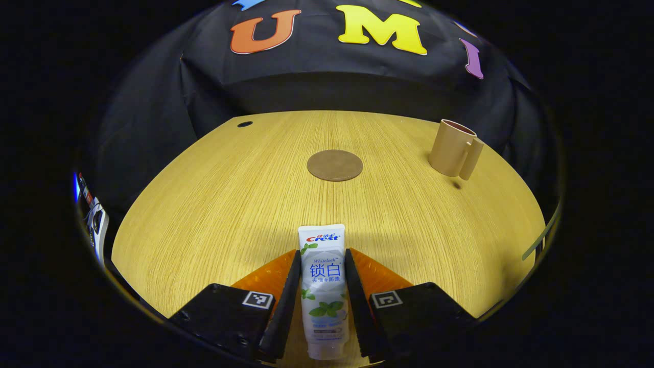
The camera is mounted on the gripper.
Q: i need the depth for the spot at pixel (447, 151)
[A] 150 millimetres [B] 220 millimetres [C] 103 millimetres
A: B
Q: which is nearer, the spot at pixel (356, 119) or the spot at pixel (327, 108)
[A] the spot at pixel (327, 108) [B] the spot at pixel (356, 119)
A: B
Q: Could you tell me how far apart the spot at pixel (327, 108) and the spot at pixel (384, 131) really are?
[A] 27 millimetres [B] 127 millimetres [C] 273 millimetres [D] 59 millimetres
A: C
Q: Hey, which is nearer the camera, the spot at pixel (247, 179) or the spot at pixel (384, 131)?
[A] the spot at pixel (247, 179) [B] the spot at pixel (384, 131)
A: A
